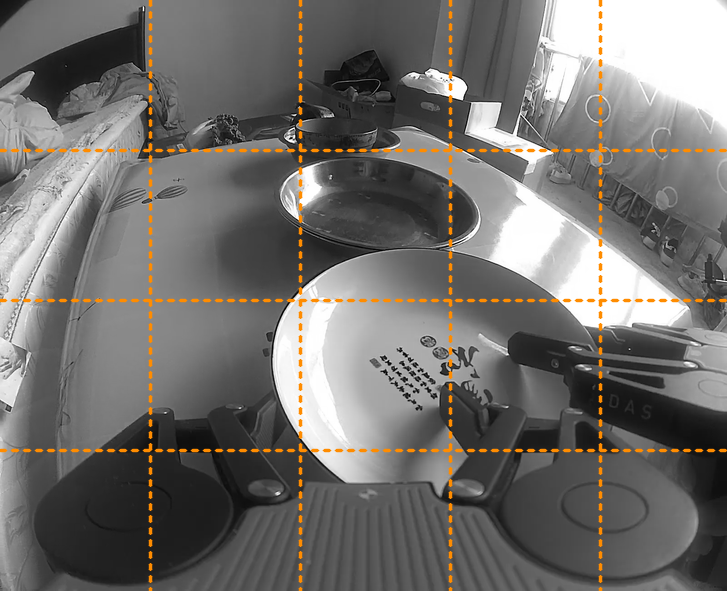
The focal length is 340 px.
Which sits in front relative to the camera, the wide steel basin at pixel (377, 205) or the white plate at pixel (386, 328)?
Closer: the white plate
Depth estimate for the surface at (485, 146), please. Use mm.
It's 989 mm away.
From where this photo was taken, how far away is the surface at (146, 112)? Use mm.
It's about 1107 mm away.
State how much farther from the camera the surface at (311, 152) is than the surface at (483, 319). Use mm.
174 mm.
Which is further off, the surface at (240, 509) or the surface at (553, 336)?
The surface at (553, 336) is farther.
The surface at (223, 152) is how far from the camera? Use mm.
480 mm, roughly.
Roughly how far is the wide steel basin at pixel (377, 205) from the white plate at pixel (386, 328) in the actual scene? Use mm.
About 204 mm, straight-line.
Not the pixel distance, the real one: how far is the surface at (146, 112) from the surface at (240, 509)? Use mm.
I get 1714 mm.
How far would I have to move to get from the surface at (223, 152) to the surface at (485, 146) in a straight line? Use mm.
Estimated: 861 mm.
